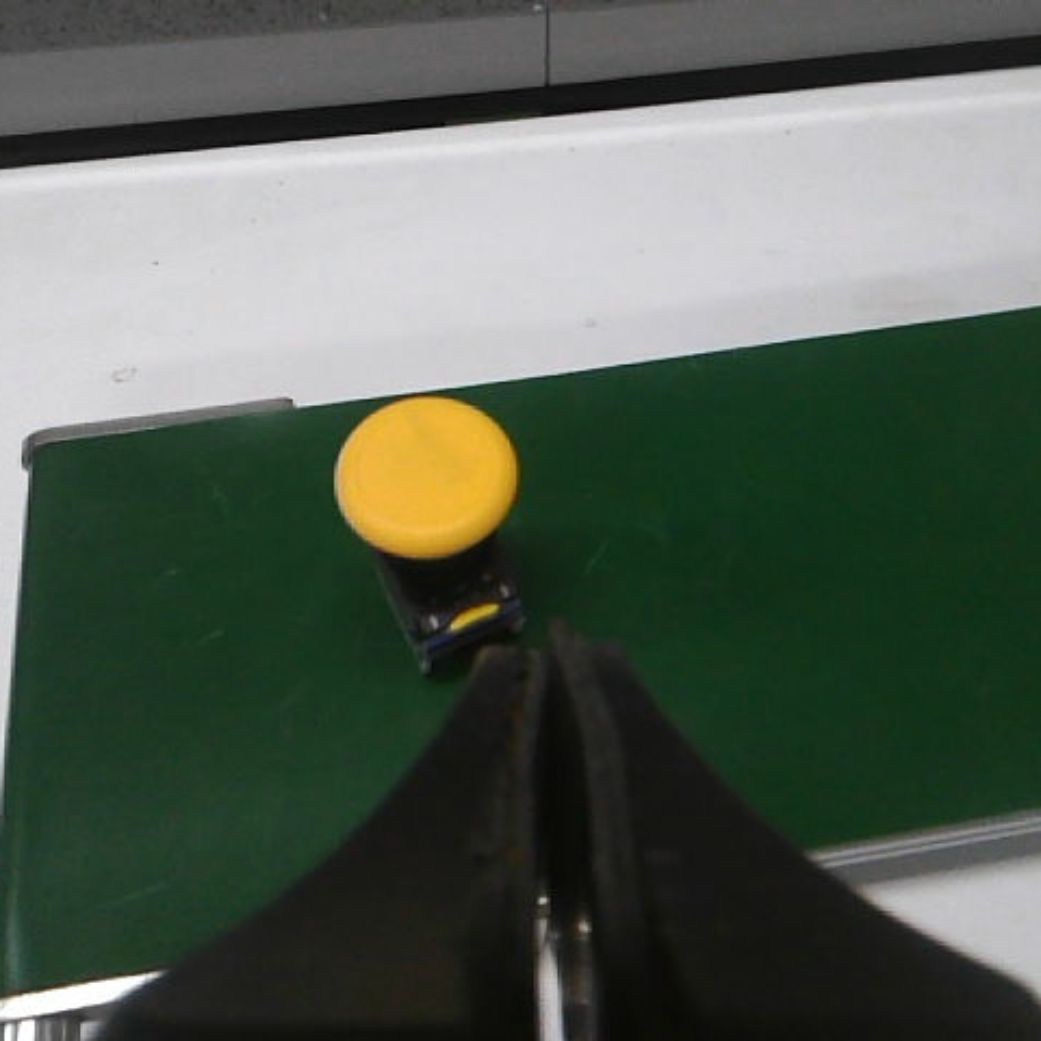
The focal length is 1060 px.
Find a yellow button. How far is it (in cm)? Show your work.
Position in the image: (426, 476)
Edge pixels: (335, 478), (517, 478)
Size in the image = 517 - 335 = 182 px
Physical size ≈ 3.9 cm
Distance from the camera = focal length * physical size / size in the image = 1060 * 3.9 / 182 = 22.7 cm
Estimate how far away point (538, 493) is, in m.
0.304
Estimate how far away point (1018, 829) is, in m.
0.268
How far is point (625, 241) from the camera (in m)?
0.437
